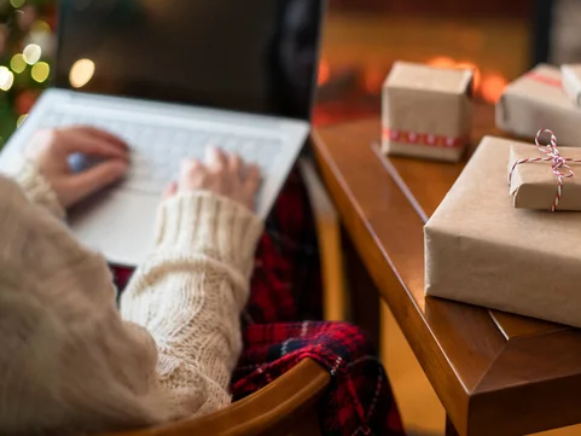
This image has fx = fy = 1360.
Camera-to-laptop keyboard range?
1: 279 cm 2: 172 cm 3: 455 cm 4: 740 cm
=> 2
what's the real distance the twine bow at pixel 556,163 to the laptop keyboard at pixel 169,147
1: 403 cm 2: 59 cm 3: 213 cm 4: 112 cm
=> 2
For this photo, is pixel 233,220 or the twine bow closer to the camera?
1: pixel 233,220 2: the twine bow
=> 2
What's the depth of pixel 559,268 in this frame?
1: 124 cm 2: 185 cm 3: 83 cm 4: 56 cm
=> 1
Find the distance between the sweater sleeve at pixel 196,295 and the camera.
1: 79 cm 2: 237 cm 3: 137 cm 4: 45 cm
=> 3
